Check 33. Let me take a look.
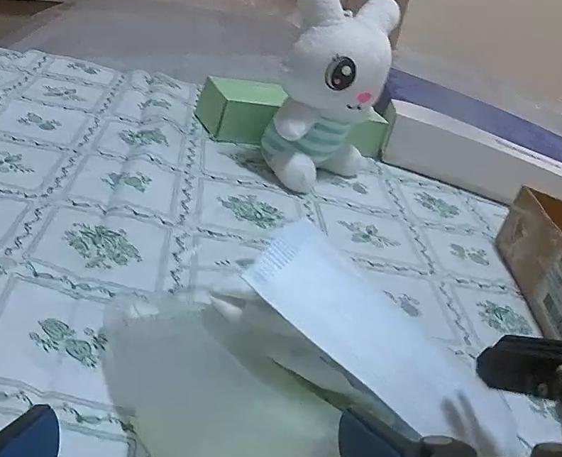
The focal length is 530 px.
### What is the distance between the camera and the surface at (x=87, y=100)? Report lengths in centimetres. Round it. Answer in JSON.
{"answer_cm": 51}

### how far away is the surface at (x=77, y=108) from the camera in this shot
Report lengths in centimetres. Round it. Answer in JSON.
{"answer_cm": 48}

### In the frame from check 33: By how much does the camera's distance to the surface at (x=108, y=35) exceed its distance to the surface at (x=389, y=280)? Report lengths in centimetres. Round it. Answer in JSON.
{"answer_cm": 36}

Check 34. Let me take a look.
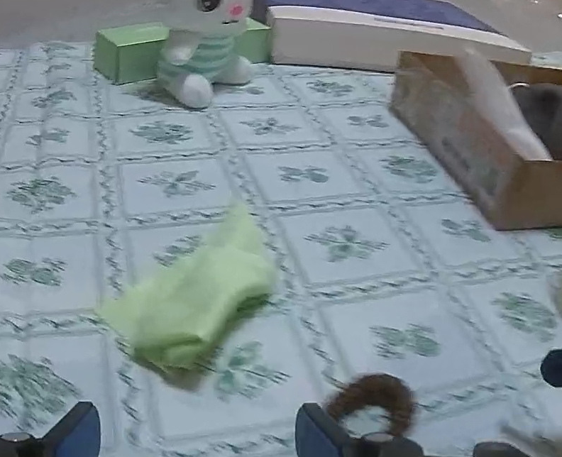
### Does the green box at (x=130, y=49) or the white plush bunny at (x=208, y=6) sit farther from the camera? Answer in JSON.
{"answer": "green box"}

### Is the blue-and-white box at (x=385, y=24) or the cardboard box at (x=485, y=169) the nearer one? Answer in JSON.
{"answer": "cardboard box"}

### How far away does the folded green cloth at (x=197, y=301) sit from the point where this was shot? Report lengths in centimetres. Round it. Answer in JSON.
{"answer_cm": 25}

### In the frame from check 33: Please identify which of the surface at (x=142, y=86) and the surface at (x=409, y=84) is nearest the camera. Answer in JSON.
{"answer": "surface at (x=142, y=86)"}

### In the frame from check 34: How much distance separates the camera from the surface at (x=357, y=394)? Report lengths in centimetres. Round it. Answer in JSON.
{"answer_cm": 24}

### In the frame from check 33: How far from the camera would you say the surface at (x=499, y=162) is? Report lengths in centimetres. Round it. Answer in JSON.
{"answer_cm": 56}

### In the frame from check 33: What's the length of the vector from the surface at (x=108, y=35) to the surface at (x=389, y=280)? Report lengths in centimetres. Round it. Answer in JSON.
{"answer_cm": 59}

